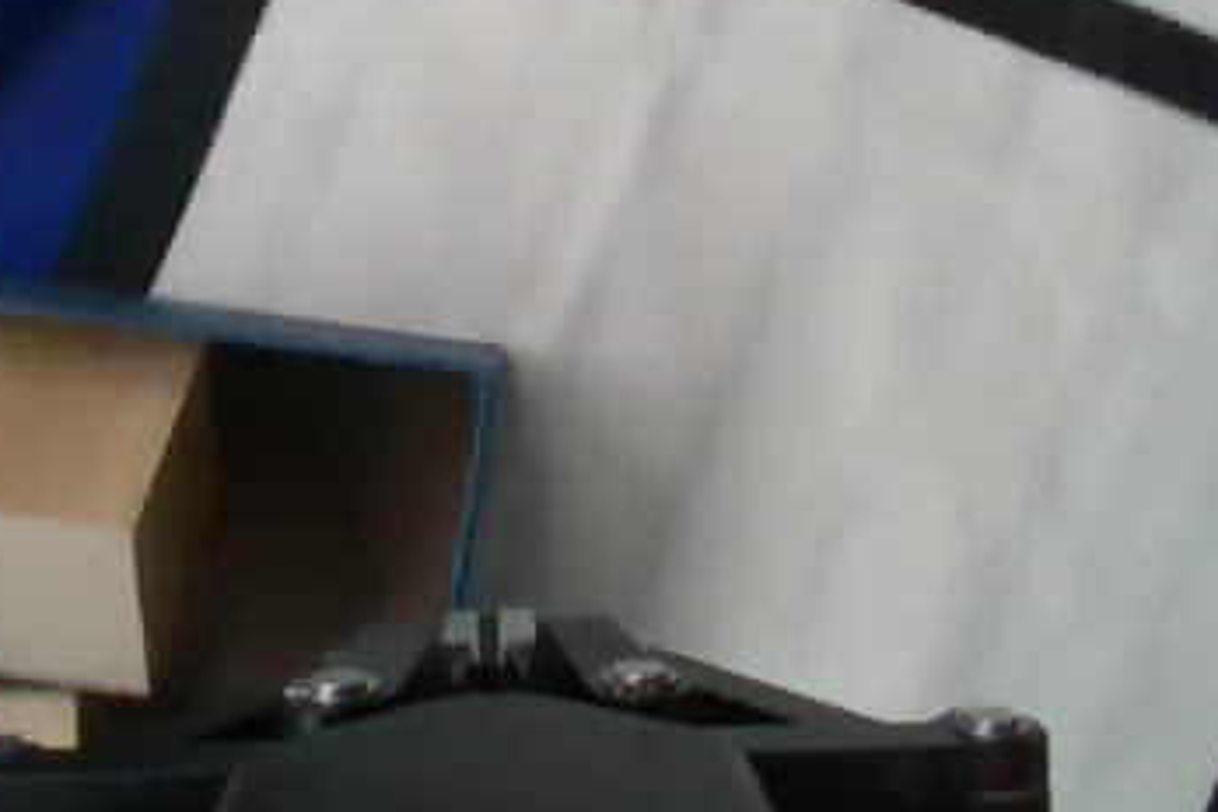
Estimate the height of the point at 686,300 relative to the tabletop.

0 millimetres

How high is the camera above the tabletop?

397 millimetres

